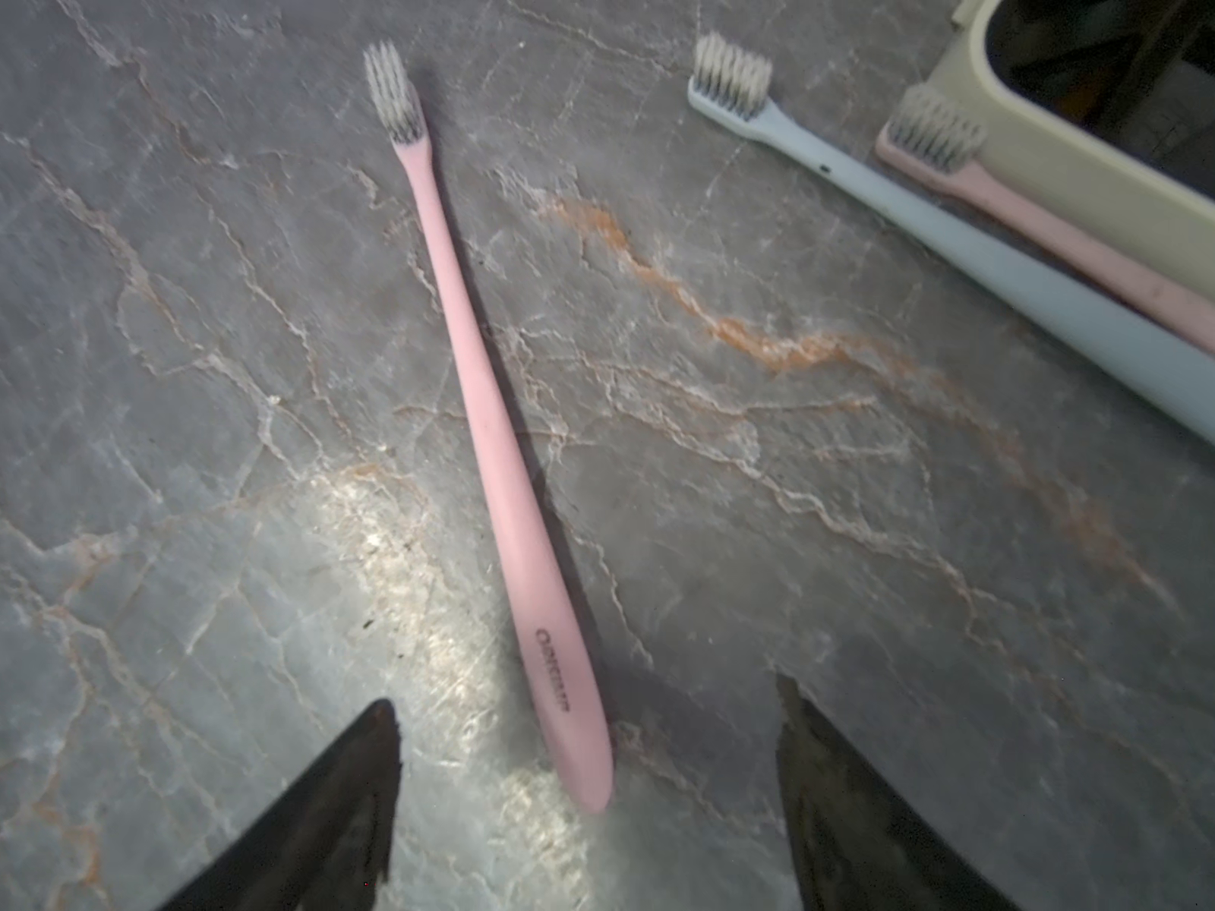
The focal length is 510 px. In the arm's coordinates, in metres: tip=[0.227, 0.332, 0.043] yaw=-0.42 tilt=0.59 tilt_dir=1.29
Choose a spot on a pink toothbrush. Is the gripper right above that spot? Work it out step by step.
Pink toothbrush: pixel (482, 411)
Spot straight below the gripper: (598, 681)
Offset right in the image ≈ -0.030 m
Offset up in the image ≈ 0.062 m
Image right, in the arm's axes = (cos(yaw), sin(yaw)) = (cos(-0.42), sin(-0.42)) = (0.913, -0.408)
Image up, in the arm's axes = (-sin(yaw), cos(yaw)) = (0.408, 0.913)
Move = offset right · image right + offset up · image up = -0.030 · (0.913, -0.408) + 0.062 · (0.408, 0.913) = (-0.002, 0.069) m
Target = tip + move = (0.227, 0.332) + (-0.002, 0.069) = (0.225, 0.401) m
Length of the move = √((-0.002)² + 0.069²) = 0.069 m
Lined up (within 0.02 m)? 0.069 ≥ 0.02, so no
